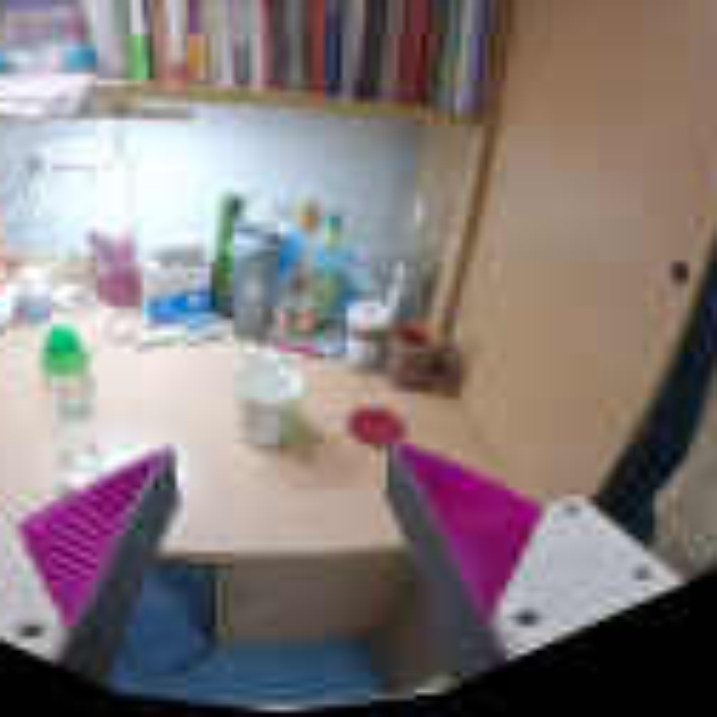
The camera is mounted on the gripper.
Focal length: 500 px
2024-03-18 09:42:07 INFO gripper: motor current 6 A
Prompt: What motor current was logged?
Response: 6 A

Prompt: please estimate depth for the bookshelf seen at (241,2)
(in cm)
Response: 56.7 centimeters

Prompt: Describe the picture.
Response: A gripper with two magenta-ribbed fingers faces a cluttered wooden desk holding a white cup, bottles, a mug and a round red coaster, with a shelf above.

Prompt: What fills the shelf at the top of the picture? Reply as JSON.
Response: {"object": "books"}

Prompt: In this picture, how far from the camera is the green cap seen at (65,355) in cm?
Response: 45.9 centimeters

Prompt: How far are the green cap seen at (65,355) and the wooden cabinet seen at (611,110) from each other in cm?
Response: 67.1 centimeters

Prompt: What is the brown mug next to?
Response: The brown mug is next to a jar with a white lid.

